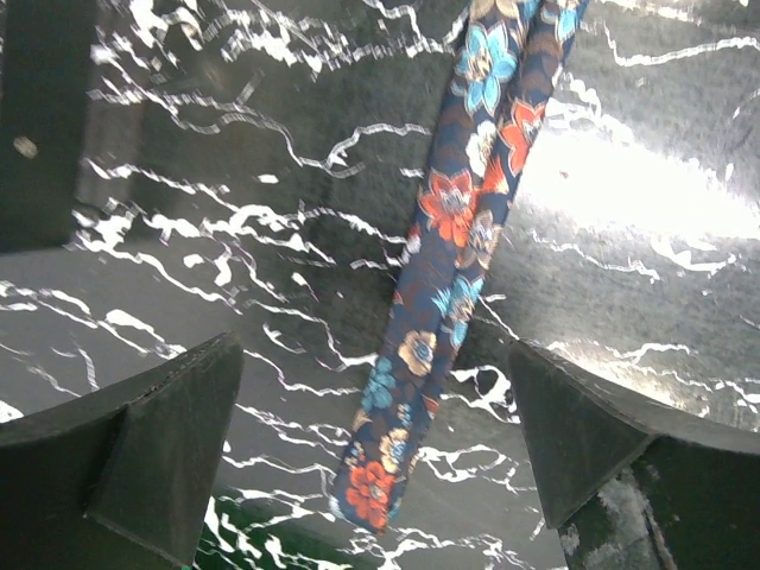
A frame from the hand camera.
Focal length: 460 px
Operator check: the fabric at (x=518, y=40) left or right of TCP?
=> Right
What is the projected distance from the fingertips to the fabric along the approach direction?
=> About 15.2 centimeters
